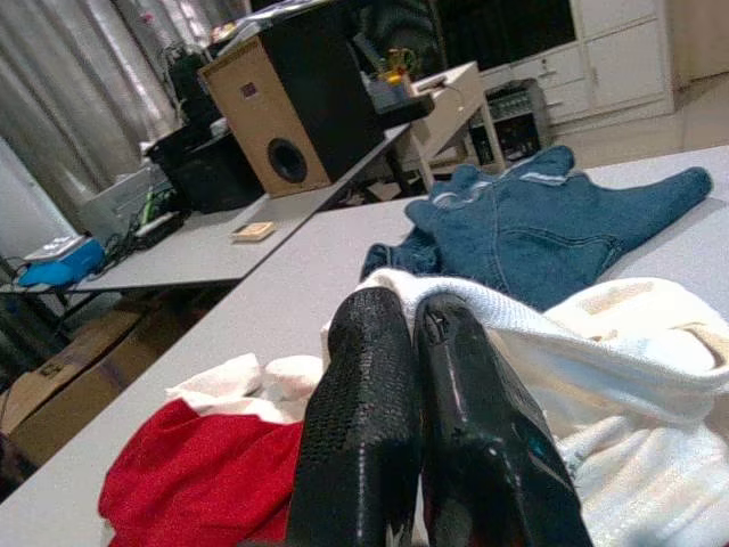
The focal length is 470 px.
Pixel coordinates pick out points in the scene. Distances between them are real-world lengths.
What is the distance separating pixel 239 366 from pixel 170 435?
100mm

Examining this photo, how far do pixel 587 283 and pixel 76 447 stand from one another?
24.05 inches

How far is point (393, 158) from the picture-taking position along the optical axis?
1.24 m

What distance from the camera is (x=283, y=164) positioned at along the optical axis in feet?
3.55

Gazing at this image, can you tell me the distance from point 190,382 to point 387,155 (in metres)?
0.90

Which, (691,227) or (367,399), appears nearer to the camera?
(367,399)

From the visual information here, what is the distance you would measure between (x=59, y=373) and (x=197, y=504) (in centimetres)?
116.4

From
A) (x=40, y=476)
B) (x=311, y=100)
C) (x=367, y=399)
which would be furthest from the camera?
(x=311, y=100)

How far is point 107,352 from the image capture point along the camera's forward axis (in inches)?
49.86

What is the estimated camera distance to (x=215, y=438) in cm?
38.5

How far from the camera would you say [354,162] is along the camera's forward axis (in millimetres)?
1090

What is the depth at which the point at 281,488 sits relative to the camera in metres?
0.31

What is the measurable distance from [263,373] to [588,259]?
1.151 ft

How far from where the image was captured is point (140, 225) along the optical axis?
1.37m

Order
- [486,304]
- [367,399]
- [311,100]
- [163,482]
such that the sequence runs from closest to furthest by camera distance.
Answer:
1. [367,399]
2. [486,304]
3. [163,482]
4. [311,100]

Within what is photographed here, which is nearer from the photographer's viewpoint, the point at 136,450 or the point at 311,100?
the point at 136,450

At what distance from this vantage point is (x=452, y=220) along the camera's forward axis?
55.3 cm

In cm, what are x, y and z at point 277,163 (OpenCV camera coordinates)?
(-20.8, -25.7, 108.3)

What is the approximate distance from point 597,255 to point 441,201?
256 mm

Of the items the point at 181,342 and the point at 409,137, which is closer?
the point at 181,342

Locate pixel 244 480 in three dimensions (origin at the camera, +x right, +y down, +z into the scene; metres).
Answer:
(-0.086, 0.147, 0.327)

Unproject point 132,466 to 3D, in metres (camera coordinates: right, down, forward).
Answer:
(-0.203, 0.168, 0.400)

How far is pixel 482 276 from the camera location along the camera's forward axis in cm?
43.6
